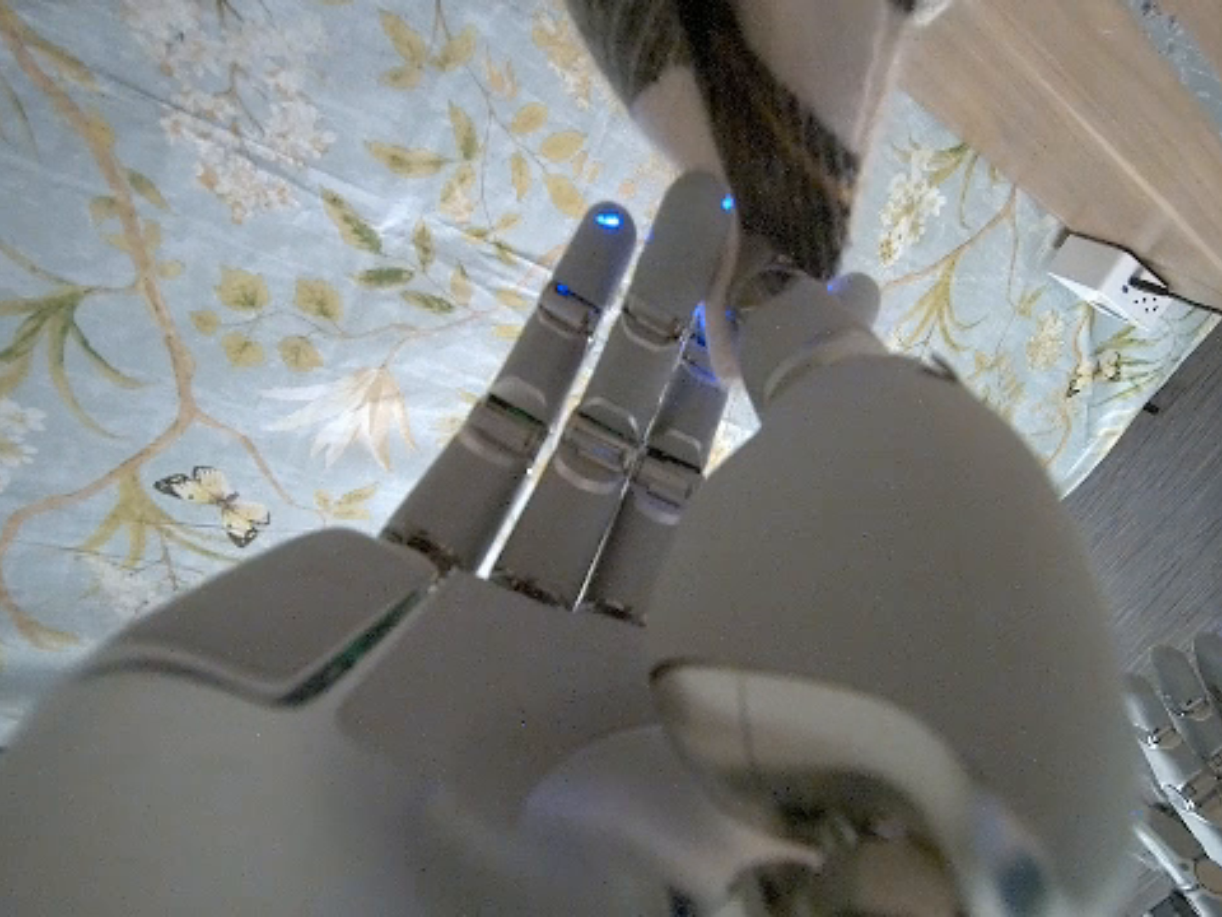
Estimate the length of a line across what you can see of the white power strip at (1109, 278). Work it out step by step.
Physical size ≈ 15.9 cm
Endpoints: (1059, 245), (1165, 316)
Apparent size = sqrt((1165 - 1059)^2 + (316 - 245)^2) = 128 px
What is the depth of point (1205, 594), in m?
1.550
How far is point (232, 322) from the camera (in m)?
0.433
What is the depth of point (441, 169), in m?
0.425
